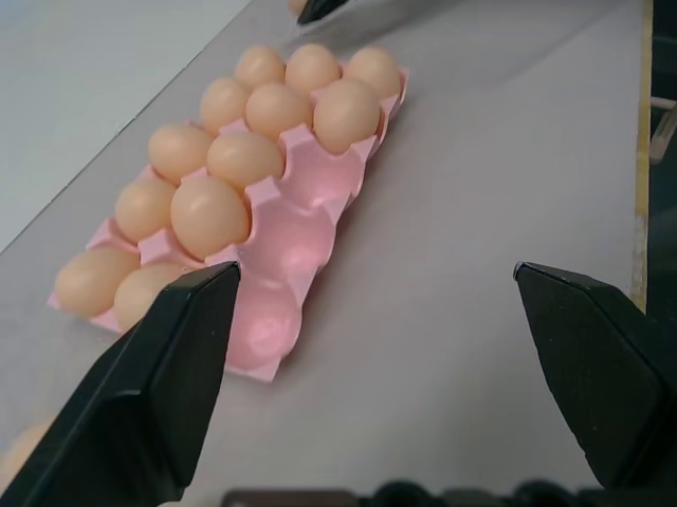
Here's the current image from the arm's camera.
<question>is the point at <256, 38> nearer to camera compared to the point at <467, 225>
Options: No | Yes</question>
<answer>No</answer>
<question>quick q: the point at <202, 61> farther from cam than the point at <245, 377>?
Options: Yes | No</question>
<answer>Yes</answer>
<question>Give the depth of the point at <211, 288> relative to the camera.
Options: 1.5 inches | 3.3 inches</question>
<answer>3.3 inches</answer>
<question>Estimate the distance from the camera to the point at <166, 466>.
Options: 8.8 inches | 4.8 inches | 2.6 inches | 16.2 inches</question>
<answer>2.6 inches</answer>
